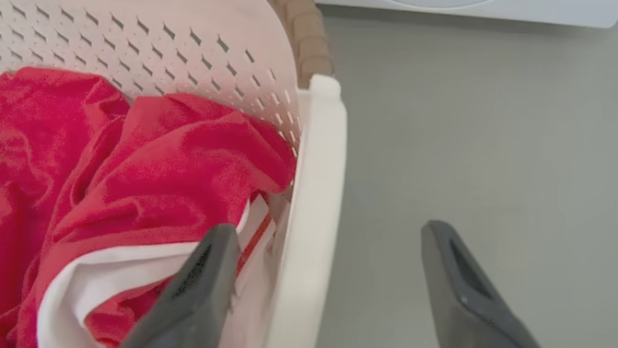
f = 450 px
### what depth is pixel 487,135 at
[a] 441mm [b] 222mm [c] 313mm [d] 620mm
[c]

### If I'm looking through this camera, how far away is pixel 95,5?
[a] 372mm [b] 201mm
[b]

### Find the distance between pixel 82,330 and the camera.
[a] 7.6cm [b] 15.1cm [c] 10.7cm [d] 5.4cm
[b]

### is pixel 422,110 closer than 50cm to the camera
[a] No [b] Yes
[b]

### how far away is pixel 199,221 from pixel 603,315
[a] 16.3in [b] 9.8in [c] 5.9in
[b]

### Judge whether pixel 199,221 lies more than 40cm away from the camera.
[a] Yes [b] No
[b]

